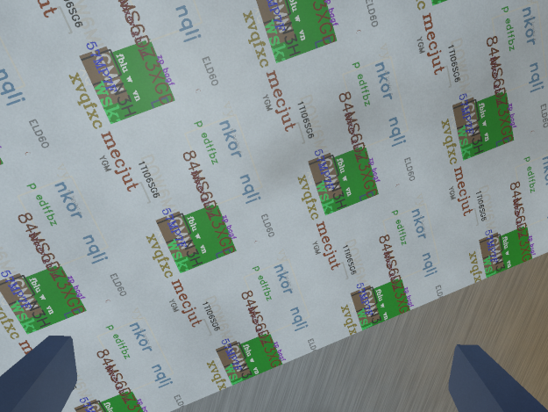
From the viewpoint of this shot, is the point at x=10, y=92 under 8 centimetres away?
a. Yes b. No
b
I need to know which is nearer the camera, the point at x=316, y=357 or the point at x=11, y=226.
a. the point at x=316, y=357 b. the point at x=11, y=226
b
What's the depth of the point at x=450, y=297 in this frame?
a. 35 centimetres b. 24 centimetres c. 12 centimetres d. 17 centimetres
b
